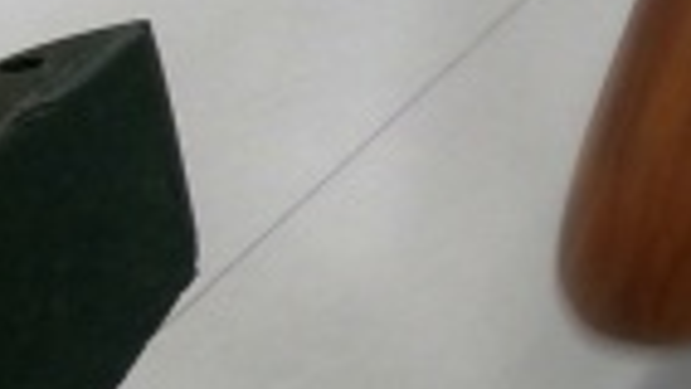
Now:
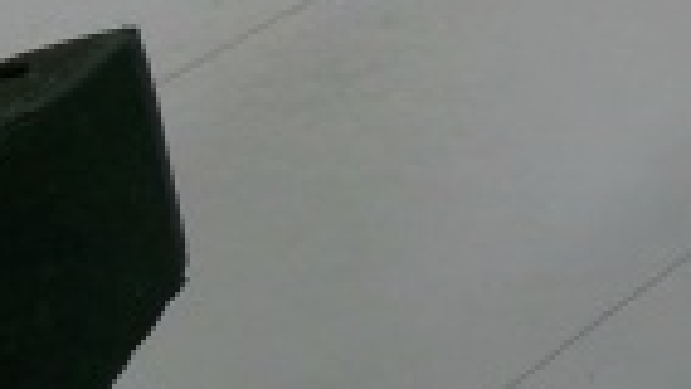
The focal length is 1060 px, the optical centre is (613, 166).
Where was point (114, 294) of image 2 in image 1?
on the gripper
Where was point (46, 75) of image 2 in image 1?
on the gripper
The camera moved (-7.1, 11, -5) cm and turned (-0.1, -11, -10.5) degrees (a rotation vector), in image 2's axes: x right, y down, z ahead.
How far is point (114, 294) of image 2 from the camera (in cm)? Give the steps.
In image 1: it moves with the camera, so can't triangulate
Estimated depth ≈ 8.2 cm
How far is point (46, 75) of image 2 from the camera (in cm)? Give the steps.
In image 1: it moves with the camera, so can't triangulate
Estimated depth ≈ 7.8 cm
